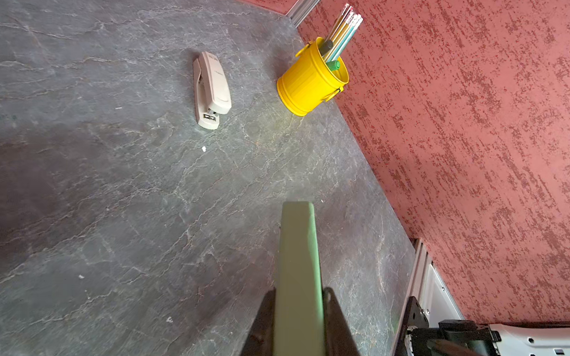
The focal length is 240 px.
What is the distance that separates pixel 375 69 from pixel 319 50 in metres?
0.298

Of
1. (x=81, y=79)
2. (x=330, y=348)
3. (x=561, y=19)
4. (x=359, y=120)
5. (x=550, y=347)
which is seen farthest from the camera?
(x=359, y=120)

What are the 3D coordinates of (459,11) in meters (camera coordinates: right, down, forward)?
(0.390, -0.348, 0.493)

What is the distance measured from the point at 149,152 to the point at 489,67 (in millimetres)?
674

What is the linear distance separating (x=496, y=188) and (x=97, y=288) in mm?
754

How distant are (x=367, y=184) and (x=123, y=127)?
1.696ft

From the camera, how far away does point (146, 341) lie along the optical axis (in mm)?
217

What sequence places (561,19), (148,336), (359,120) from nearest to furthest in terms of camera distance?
1. (148,336)
2. (561,19)
3. (359,120)

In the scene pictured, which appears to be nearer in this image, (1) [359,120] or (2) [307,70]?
(2) [307,70]

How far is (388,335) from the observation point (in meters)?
0.437

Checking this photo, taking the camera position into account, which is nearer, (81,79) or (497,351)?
(81,79)

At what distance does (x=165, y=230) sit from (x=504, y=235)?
0.749 m

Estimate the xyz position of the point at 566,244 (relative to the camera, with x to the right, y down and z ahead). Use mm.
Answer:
(639, 141, 510)

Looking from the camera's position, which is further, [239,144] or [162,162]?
[239,144]

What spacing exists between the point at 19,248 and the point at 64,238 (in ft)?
0.079

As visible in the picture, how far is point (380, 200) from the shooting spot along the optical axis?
2.027 feet

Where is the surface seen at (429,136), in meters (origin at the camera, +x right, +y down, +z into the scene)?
(0.381, -0.104, 0.602)

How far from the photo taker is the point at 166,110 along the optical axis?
1.006 feet

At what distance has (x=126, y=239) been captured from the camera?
0.232 meters

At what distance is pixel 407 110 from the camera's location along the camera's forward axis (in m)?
0.614

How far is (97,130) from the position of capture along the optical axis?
0.248 m

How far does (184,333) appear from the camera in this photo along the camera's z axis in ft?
0.776

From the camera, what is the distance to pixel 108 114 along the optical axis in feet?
0.855
